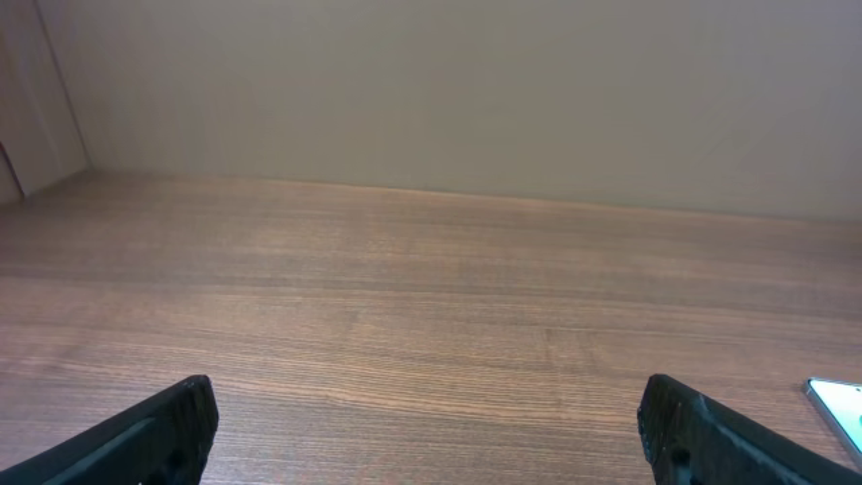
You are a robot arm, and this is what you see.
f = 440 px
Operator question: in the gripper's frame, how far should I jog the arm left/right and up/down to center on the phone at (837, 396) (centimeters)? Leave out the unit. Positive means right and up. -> [+30.6, -17.6]
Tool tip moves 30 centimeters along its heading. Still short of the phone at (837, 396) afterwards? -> nope
